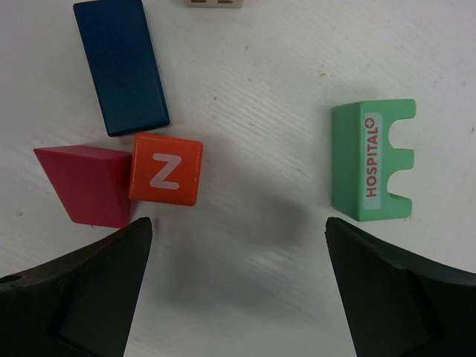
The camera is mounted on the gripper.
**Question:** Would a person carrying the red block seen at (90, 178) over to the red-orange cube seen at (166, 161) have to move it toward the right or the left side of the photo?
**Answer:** Right.

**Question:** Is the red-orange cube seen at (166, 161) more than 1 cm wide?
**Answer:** Yep.

